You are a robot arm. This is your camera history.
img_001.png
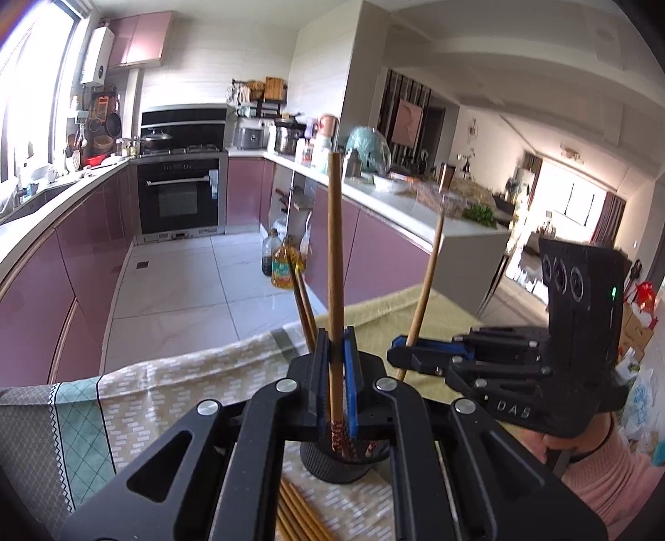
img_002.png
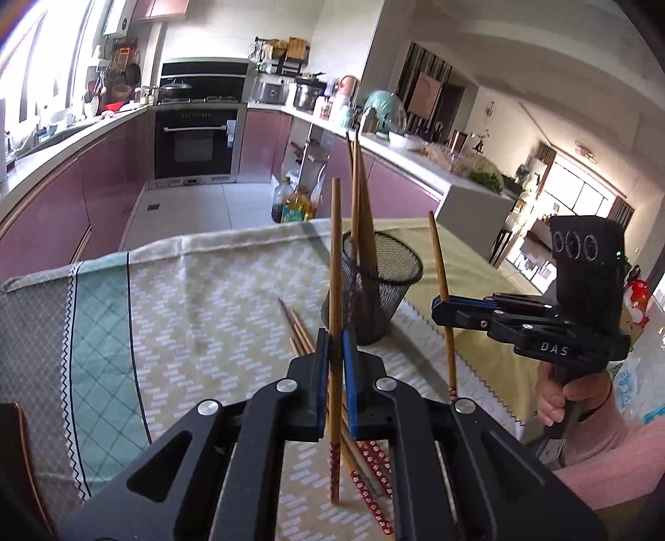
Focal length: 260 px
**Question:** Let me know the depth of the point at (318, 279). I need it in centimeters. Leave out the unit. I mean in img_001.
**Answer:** 153

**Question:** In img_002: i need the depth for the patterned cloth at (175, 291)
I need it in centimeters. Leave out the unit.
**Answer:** 26

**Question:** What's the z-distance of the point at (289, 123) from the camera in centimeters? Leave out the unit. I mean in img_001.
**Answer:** 178

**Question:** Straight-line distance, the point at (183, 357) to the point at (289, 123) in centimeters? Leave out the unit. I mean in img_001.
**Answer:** 197

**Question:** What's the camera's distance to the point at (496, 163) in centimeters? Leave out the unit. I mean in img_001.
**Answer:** 458

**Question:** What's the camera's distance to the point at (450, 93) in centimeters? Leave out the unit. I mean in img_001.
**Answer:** 331

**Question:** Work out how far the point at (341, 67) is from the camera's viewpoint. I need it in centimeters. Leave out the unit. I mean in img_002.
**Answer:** 165

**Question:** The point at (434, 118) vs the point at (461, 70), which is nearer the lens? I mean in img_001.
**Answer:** point at (461, 70)

